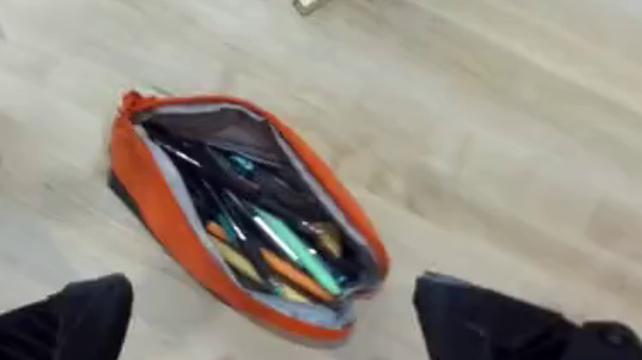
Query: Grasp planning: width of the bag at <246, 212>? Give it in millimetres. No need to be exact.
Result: 126 mm
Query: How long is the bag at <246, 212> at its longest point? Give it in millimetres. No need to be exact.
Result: 221 mm
